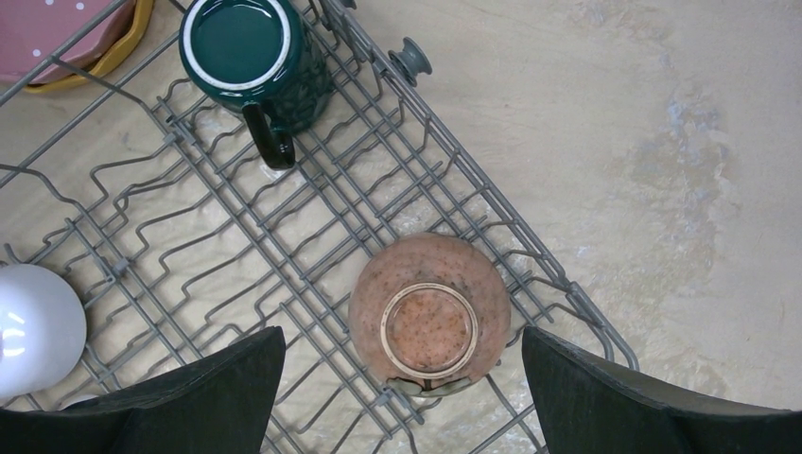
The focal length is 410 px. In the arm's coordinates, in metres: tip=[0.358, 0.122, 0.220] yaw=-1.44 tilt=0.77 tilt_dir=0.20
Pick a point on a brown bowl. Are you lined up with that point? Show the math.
Brown bowl: pixel (429, 297)
Going straight down, the gripper lands at: (415, 292)
Offset right in the image: about 0.010 m
Offset up in the image: about -0.004 m
Image right, in the arm's axes = (cos(yaw), sin(yaw)) = (cos(-1.44), sin(-1.44)) = (0.130, -0.991)
Image up, in the arm's axes = (-sin(yaw), cos(yaw)) = (0.991, 0.130)
Move = offset right * image right + offset up * image up = 0.010 * (0.130, -0.991) + (-0.004) * (0.991, 0.130) = (-0.003, -0.010) m
Target = tip + move = (0.358, 0.122) + (-0.003, -0.010) = (0.355, 0.112) m
Length of the move = sqrt((-0.003)^2 + (-0.010)^2) = 0.010 m
Lined up (within 0.02 m)? 0.010 < 0.02, so yes
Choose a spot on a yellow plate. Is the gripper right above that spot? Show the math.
Yellow plate: pixel (121, 49)
Going straight down, the gripper lands at: (415, 292)
Offset right in the image: about -0.248 m
Offset up in the image: about 0.196 m
Image right, in the arm's axes = (cos(yaw), sin(yaw)) = (cos(-1.44), sin(-1.44)) = (0.130, -0.991)
Image up, in the arm's axes = (-sin(yaw), cos(yaw)) = (0.991, 0.130)
Move = offset right * image right + offset up * image up = -0.248 * (0.130, -0.991) + 0.196 * (0.991, 0.130) = (0.162, 0.271) m
Target = tip + move = (0.358, 0.122) + (0.162, 0.271) = (0.520, 0.393) m
Length of the move = sqrt(0.162^2 + 0.271^2) = 0.316 m
Lined up (within 0.02 m)? 0.316 >= 0.02, so no
